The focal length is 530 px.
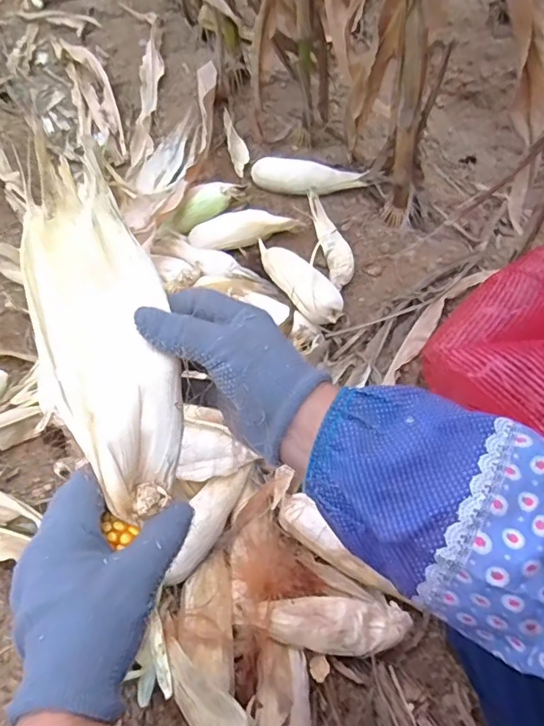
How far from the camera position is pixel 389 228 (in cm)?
97.5

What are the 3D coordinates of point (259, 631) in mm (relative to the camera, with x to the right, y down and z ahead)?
(-14, 320, 631)

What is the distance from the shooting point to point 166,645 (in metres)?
0.613

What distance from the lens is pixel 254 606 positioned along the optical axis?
63.8 cm

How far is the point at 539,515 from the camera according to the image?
0.816 feet

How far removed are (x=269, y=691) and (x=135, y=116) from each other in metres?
1.362

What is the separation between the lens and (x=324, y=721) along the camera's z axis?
0.624m

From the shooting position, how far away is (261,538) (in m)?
0.682

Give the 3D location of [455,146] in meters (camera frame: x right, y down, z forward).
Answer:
(0.461, -0.544, 1.328)

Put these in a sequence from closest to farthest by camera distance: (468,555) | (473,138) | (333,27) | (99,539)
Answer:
1. (468,555)
2. (99,539)
3. (333,27)
4. (473,138)

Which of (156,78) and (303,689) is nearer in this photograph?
(303,689)

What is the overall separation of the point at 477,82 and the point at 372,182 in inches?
24.98

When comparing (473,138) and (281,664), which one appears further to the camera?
(473,138)

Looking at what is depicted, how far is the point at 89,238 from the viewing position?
12.90 inches

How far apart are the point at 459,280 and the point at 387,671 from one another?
0.599m

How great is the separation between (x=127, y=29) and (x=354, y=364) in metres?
1.418

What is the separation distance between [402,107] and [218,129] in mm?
580

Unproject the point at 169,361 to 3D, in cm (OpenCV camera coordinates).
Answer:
(-6.2, -0.1, 31.9)

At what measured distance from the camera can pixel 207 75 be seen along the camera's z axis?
1.270 m

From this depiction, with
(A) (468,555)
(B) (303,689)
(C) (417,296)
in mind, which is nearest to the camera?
(A) (468,555)

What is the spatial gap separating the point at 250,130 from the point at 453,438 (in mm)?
1115

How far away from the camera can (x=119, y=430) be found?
0.307m

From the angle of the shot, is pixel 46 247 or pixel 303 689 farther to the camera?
pixel 303 689
